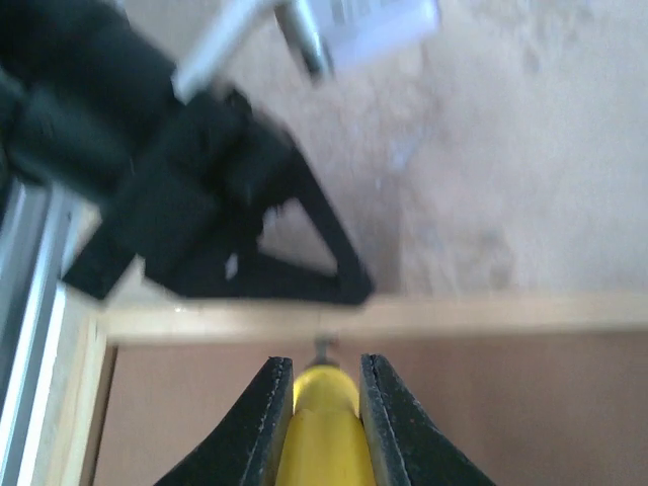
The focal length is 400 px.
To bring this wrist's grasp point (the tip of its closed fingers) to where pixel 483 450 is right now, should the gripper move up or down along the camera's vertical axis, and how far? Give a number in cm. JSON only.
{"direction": "down", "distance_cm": 4.9}

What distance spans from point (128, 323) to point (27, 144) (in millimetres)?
110

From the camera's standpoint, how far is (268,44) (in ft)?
0.86

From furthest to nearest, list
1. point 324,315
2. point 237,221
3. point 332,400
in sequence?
point 324,315 > point 237,221 > point 332,400

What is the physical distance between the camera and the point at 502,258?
19.0 centimetres

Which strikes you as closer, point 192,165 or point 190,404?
point 192,165

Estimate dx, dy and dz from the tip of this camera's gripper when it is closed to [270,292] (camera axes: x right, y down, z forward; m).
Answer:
(-0.020, -0.014, 0.051)

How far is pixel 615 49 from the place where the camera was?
0.23 metres

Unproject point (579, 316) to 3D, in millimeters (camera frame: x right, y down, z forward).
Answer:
(112, 33, 173)

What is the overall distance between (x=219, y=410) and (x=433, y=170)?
158 millimetres

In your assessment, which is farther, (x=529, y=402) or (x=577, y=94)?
(x=577, y=94)

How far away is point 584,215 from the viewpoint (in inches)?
7.67

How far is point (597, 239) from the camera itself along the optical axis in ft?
0.62

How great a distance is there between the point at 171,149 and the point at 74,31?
49 millimetres

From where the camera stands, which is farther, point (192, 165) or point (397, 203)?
point (397, 203)

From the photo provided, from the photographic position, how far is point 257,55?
25.8 cm

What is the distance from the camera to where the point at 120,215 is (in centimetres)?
9.4

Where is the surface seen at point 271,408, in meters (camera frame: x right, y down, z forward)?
(-0.009, 0.028, 0.066)

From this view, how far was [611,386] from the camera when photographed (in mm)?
158

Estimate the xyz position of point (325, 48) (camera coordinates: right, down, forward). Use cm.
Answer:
(0.0, -5.4, 11.1)

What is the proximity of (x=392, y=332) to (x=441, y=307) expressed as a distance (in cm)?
2.7

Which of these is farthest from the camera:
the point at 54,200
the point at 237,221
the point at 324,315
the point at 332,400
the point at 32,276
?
the point at 54,200

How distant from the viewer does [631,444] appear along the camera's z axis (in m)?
0.15

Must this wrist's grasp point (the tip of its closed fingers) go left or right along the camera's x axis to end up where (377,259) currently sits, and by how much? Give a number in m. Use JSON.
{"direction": "right", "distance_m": 0.025}

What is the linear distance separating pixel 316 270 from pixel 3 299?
7.17 inches

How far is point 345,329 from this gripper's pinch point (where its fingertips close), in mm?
88
